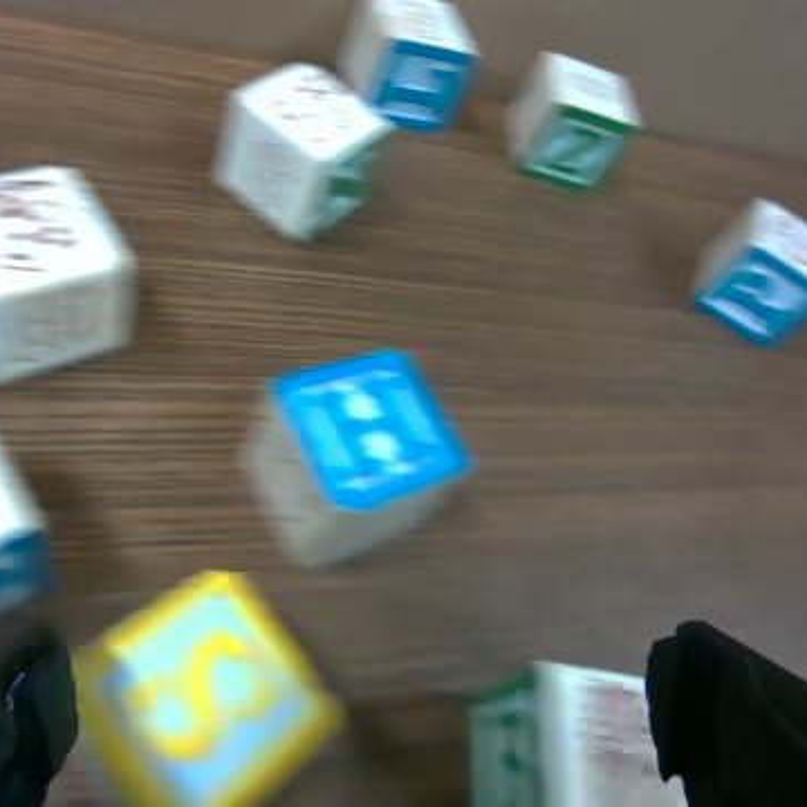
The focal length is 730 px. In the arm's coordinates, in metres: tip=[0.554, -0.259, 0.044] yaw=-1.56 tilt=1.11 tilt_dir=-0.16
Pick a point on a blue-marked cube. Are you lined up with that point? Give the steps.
Blue-marked cube: at (362, 449)
Going straight down, the gripper lands at: (325, 699)
Error right in the picture ~ 0.004 m
Error up in the picture ~ 0.046 m
Picture right, in the arm's axes = (cos(yaw), sin(yaw)) = (cos(-1.56), sin(-1.56)) = (0.011, -1.000)
Picture up, in the arm's axes = (-sin(yaw), cos(yaw)) = (1.000, 0.011)
Move = error right * picture right + error up * picture up = 0.004 * (0.011, -1.000) + 0.046 * (1.000, 0.011) = (0.046, -0.003) m
New position = tip + move = (0.554, -0.259) + (0.046, -0.003) = (0.600, -0.262) m
Length of the move = sqrt(0.046**2 + (-0.003)**2) = 0.046 m
Lined up (within 0.02 m)? 0.046 >= 0.02, so no
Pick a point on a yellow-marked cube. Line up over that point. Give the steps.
Yellow-marked cube: at (205, 696)
Going straight down, the gripper lands at: (325, 699)
Error right in the picture ~ -0.018 m
Error up in the picture ~ -0.001 m
Picture right, in the arm's axes = (cos(yaw), sin(yaw)) = (cos(-1.56), sin(-1.56)) = (0.011, -1.000)
Picture up, in the arm's axes = (-sin(yaw), cos(yaw)) = (1.000, 0.011)
Move = error right * picture right + error up * picture up = -0.018 * (0.011, -1.000) + (-0.001) * (1.000, 0.011) = (-0.001, 0.018) m
New position = tip + move = (0.554, -0.259) + (-0.001, 0.018) = (0.553, -0.241) m
Length of the move = sqrt((-0.001)**2 + 0.018**2) = 0.018 m
Lined up before the move (within 0.02 m)? 0.018 < 0.02, so yes
